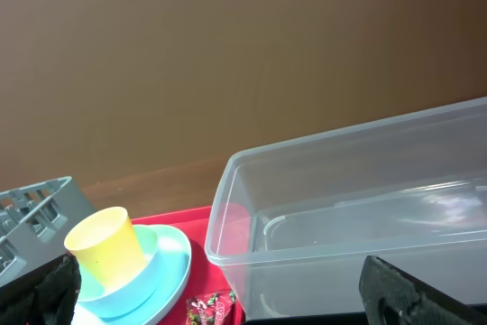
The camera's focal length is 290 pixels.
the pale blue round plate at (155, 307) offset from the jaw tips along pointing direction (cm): 14.4
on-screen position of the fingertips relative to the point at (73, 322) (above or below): above
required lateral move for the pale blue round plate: left
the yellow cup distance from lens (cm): 31.5
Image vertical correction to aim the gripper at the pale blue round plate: down
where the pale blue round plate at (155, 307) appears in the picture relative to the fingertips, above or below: below
